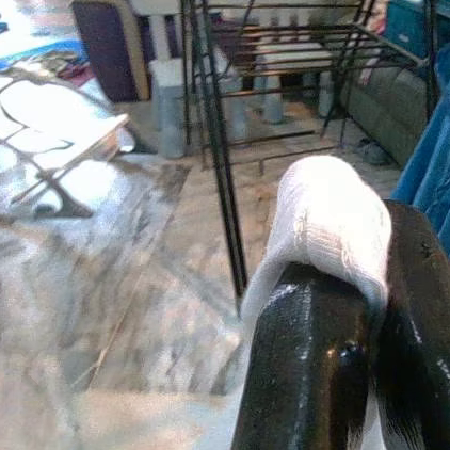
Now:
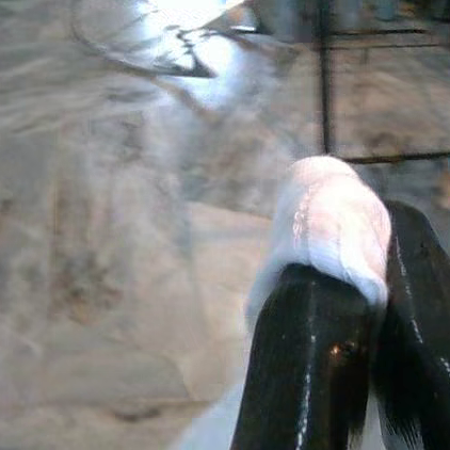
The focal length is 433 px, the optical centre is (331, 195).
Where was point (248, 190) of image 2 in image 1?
[154, 358]
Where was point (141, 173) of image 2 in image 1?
[1, 365]
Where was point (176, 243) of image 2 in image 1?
out of view
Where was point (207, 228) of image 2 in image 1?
[104, 428]
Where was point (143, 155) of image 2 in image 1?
[2, 336]
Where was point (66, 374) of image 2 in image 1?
out of view
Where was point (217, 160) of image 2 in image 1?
[106, 324]
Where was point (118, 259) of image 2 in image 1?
out of view
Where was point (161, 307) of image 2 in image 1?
out of view
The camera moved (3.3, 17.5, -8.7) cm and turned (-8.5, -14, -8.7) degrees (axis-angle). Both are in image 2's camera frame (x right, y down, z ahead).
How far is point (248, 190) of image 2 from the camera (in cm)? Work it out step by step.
Same point in image 1: (154, 358)
Lens distortion: small
Corrected for the turn = (154, 358) rotated by (8.5, 14, 8.7) degrees = (257, 262)
Parallax in y = 262 − 190 = 72 px
Pixels from centre = 262 − 195 = 67 px
Depth = (focal length × move down − pixels from centre × move ahead) ÷ parallax = (433 × 17.5 − 67 × (-8.7)) ÷ 72 = (7577.5 − (-582.9)) ÷ 72 = 8160.4 ÷ 72 = 113.3 cm
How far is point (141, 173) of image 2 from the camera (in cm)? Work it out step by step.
Same point in image 1: (1, 365)
Lens distortion: small
Corrected for the turn = (1, 365) rotated by (8.5, 14, 8.7) degrees = (139, 242)
Parallax in y = 242 − 173 = 69 px
Pixels from centre = 242 − 195 = 47 px
Depth = (focal length × move down − pixels from centre × move ahead) ÷ parallax = (433 × 17.5 − 47 × (-8.7)) ÷ 69 = (7577.5 − (-408.9)) ÷ 69 = 7986.4 ÷ 69 = 115.7 cm
